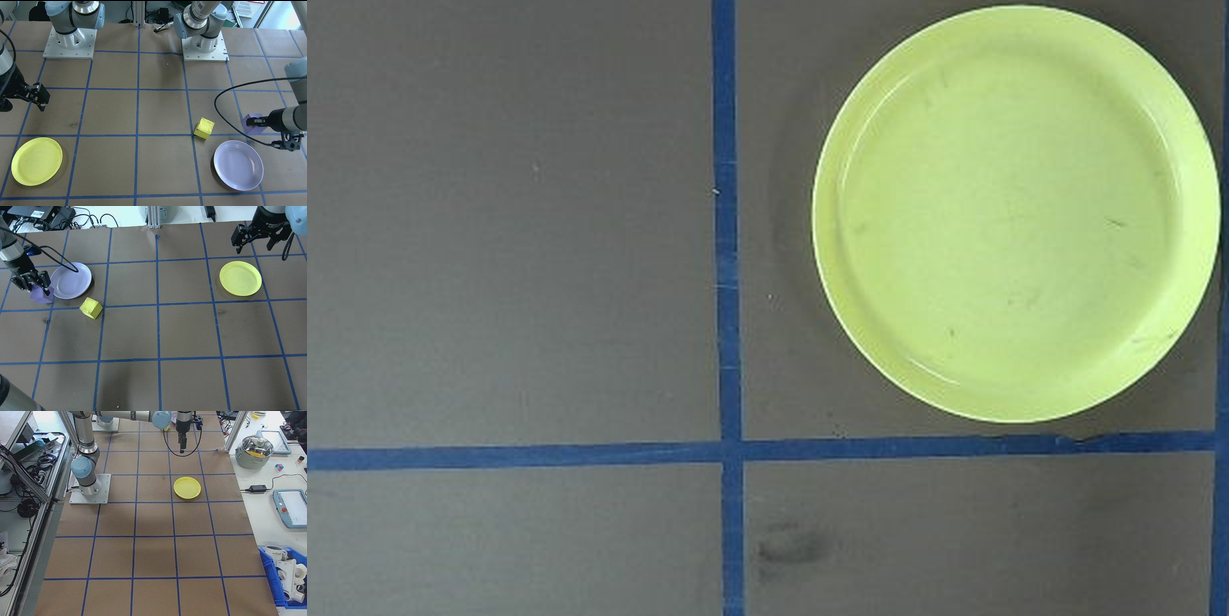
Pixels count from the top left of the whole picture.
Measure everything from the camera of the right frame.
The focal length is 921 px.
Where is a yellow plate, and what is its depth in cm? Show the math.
Position in the image: (1019, 212)
Edges: (1015, 6), (1015, 423)
Apparent size = 423 - 6 = 417 px
Physical size ~ 18.9 cm
Distance = focal length * physical size / apparent size = 921 * 18.9 / 417 = 41.7 cm
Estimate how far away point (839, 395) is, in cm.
43.4
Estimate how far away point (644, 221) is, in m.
0.419
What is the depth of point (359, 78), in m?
0.402
